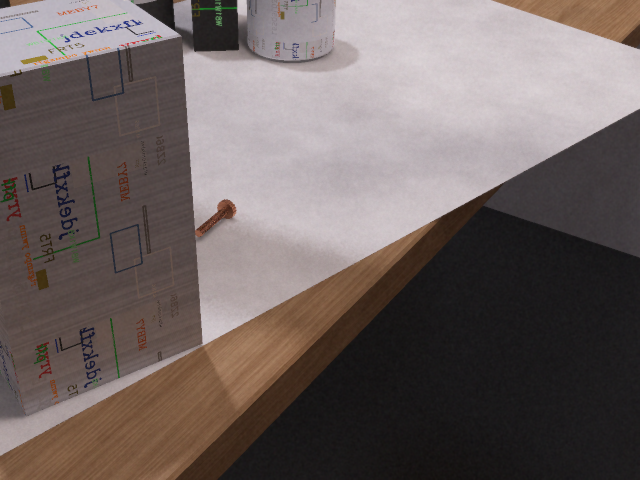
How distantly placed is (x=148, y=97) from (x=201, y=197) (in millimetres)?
206

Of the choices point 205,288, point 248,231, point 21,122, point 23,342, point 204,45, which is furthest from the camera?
point 204,45

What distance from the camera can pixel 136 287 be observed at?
413mm

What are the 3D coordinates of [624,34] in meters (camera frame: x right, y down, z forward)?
(0.275, -0.186, 0.821)

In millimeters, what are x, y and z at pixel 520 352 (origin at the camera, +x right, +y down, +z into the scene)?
(394, 221, 1784)

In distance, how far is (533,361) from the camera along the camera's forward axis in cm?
176.3

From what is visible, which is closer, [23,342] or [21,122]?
[21,122]

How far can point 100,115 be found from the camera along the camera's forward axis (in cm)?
36.1

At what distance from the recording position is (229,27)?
29.86 inches

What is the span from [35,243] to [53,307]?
0.113ft

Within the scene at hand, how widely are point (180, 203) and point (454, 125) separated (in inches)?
12.25

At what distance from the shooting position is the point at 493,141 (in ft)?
2.112

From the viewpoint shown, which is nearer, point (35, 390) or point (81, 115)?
point (81, 115)

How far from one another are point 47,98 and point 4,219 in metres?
0.052

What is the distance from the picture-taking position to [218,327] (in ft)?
1.534

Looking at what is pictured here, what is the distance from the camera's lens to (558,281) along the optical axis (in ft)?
6.499

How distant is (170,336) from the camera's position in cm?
44.0

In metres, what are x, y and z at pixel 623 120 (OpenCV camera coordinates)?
(0.646, -0.254, 1.933)

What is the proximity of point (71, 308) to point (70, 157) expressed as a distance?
0.239ft

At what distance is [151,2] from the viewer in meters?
0.751

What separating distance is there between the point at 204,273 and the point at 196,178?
0.106 meters

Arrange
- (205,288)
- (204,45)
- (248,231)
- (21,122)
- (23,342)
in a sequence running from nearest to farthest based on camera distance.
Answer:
(21,122)
(23,342)
(205,288)
(248,231)
(204,45)

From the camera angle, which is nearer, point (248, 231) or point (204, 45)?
point (248, 231)
